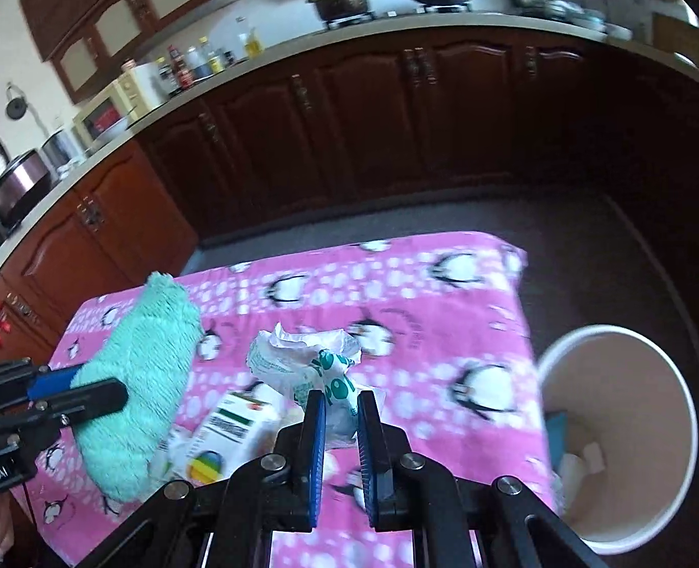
[INFO] the crumpled white-and-green wrapper seen at <311, 357> → the medicine box seen at <229, 429> length: 6 inches.
[INFO] pixel <200, 260> → pixel <186, 184> length: 16 inches.
[INFO] pixel <477, 441> → pixel <366, 213> length: 49 inches.
[INFO] pixel <587, 179> → pixel <468, 440> length: 57 inches.
[INFO] deeper of pixel <468, 440> and the crumpled white-and-green wrapper seen at <311, 357>: Pixel <468, 440>.
[INFO] the medicine box seen at <229, 429> z-depth: 9 inches.
[INFO] distance from camera to pixel <387, 161>: 46 inches.
